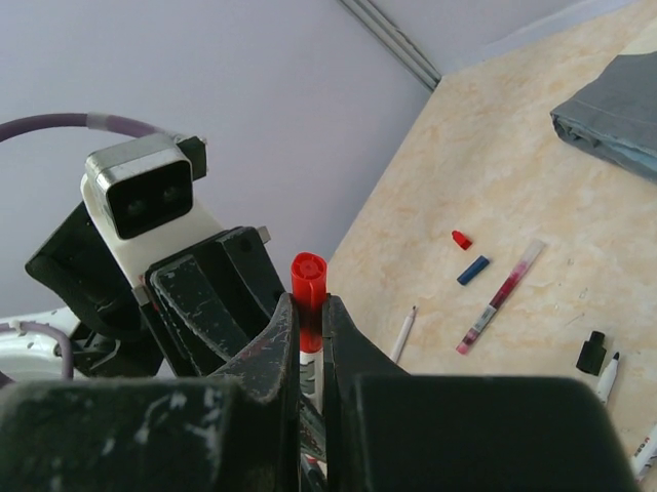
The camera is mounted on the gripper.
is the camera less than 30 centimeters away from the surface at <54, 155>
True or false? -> false
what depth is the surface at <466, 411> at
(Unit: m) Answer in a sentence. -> The range from the camera to the surface at <466, 411> is 0.032 meters.
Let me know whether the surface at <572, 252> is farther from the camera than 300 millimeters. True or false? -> true
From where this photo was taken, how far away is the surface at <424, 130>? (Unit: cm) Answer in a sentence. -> Along the camera's viewing axis, the surface at <424, 130> is 77.9 centimeters out.
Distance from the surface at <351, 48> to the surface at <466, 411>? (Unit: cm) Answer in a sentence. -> A string stretched from the surface at <466, 411> to the surface at <351, 48> would measure 91.2 centimeters.
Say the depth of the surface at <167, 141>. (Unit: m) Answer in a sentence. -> The camera is separated from the surface at <167, 141> by 0.195 meters.
